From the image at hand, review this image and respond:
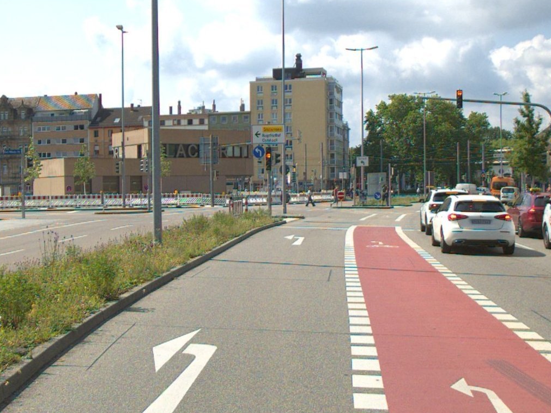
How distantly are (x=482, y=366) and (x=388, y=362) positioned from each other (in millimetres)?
841

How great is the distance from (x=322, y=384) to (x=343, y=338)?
2.44m

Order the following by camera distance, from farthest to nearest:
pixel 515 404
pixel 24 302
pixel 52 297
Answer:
pixel 52 297
pixel 24 302
pixel 515 404

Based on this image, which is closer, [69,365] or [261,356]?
[69,365]

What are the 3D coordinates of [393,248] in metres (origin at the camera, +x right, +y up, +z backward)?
(3.14, -1.05, -23.72)

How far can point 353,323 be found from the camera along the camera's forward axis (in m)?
10.4

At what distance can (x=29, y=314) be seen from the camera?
30.4 feet

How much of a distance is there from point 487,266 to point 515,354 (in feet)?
33.1

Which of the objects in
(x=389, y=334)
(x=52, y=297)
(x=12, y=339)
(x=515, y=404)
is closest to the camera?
(x=515, y=404)

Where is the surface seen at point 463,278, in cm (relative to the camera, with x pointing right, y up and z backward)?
(340, -123, -1620)

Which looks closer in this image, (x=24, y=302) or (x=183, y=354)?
(x=183, y=354)

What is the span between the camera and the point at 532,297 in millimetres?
13349

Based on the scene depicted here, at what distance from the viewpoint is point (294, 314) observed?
36.4 ft

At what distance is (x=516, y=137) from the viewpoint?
5143 centimetres

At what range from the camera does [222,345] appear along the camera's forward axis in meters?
8.93

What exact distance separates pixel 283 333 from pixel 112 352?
2.14 m

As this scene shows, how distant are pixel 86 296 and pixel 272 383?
132 inches

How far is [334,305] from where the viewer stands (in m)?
12.1

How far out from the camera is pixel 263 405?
650cm

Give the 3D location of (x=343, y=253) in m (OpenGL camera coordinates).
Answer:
(1.66, -1.09, -21.75)

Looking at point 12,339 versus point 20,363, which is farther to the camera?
point 12,339

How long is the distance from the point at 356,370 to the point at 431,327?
9.41ft

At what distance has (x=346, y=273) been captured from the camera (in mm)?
16767
